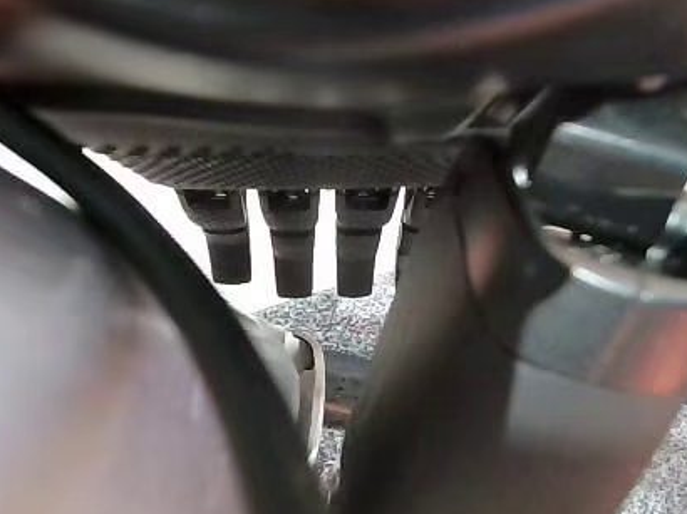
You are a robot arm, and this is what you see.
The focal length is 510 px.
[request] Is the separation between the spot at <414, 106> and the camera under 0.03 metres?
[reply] No.
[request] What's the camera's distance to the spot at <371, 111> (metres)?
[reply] 0.063 metres.
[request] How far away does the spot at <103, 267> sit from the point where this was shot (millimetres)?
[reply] 74 millimetres.
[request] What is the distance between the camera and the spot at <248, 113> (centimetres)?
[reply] 6.4 centimetres.
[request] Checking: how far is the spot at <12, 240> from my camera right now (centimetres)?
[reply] 7.1 centimetres.
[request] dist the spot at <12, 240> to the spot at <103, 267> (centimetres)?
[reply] 1.2 centimetres.
